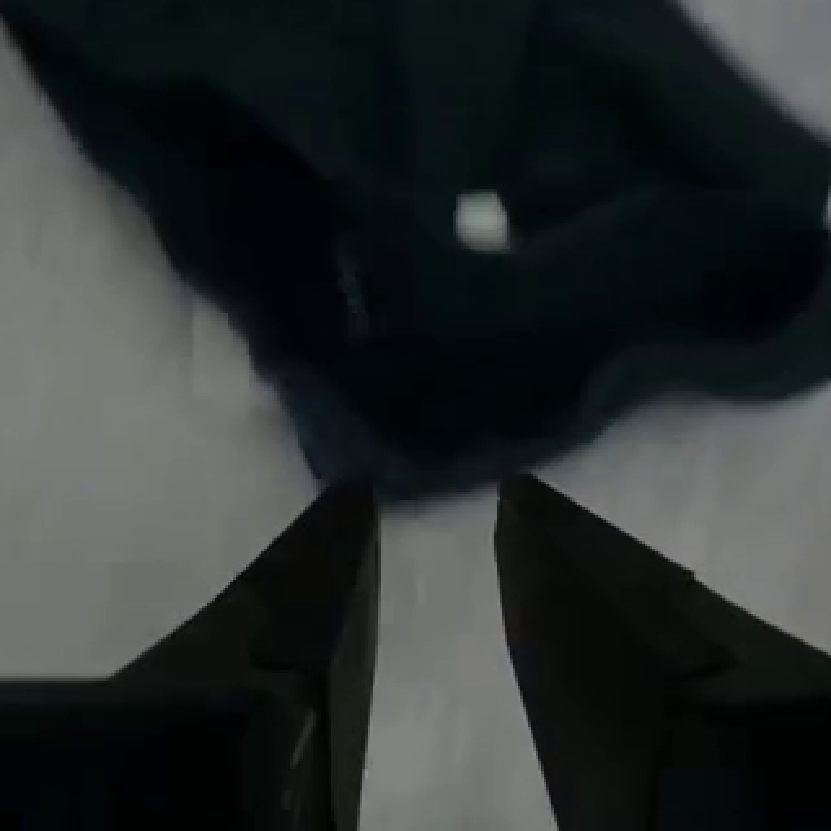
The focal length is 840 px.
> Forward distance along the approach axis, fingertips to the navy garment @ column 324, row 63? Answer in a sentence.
Only counting the approach direction, the navy garment @ column 324, row 63 is forward of the fingertip plane by 11.2 centimeters.
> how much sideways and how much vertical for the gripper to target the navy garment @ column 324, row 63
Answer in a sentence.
Aligning the claw with the navy garment @ column 324, row 63 in the gripper's own frame takes 2.3 centimeters to the left and 5.7 centimeters up.
